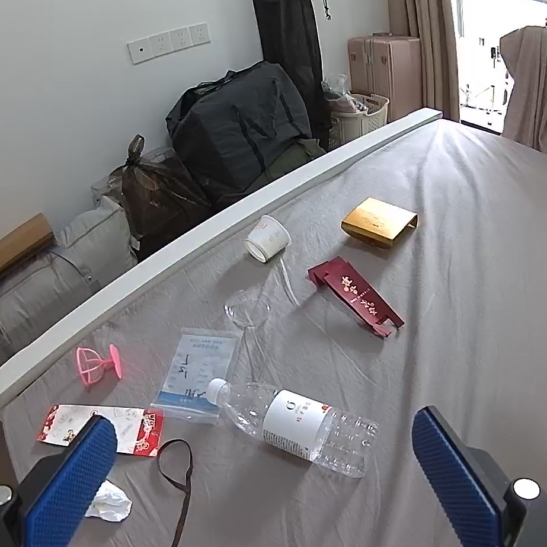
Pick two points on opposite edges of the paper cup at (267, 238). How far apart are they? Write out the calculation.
Real size ≈ 7.3 cm
Edge pixels: (254, 256), (280, 223)
Size in pixels = √((280 - 254)² + (256 - 223)²) = 42 px
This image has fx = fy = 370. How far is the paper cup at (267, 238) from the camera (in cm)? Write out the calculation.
Distance from the camera = focal length × real size / size in pixels = 370 × 7.3 / 42 = 64.3 cm
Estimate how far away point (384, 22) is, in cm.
153.6
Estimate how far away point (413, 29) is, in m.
1.47
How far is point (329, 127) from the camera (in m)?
1.52
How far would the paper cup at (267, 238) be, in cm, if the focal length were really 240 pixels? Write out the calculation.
Distance from the camera = focal length × real size / size in pixels = 240 × 7.3 / 42 = 41.7 cm
